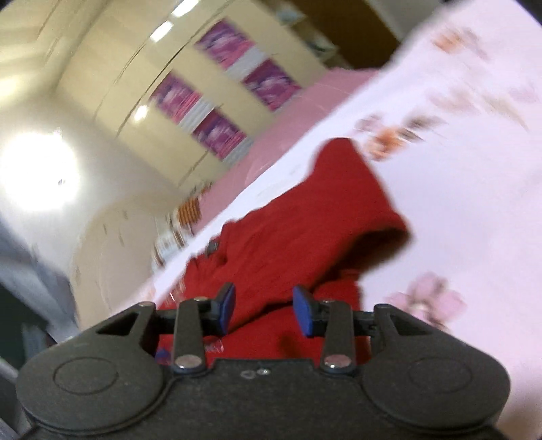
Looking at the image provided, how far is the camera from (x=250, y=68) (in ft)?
6.827

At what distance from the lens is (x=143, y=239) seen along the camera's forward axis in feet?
6.062

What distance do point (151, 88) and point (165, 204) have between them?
1.227 meters

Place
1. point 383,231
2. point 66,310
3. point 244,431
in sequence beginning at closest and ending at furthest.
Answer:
point 244,431
point 383,231
point 66,310

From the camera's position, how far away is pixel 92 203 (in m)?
1.652

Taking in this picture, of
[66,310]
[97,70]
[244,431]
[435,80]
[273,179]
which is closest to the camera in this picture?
[244,431]

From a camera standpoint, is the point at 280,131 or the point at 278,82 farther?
the point at 278,82

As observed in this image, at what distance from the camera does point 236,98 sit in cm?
224.5

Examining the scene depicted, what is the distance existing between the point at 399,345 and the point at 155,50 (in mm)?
2794

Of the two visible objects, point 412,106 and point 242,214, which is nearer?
point 412,106

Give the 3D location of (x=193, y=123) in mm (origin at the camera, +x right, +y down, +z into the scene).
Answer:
(-745, -1133, 2346)

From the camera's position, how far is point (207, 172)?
266.9 cm

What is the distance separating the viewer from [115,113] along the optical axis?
2.144 metres

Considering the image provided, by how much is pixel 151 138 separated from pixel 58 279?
6.061 feet

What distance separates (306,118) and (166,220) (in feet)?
5.047

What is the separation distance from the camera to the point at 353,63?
2.369 meters

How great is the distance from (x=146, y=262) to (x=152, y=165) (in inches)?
51.93

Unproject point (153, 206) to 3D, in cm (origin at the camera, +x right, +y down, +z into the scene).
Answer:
(-105.3, -25.6, 219.1)

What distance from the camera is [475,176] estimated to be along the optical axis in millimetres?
141

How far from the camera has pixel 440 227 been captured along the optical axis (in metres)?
0.151

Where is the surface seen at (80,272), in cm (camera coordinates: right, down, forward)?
(-115.4, 24.2, 124.7)

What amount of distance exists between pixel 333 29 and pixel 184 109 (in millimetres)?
1950
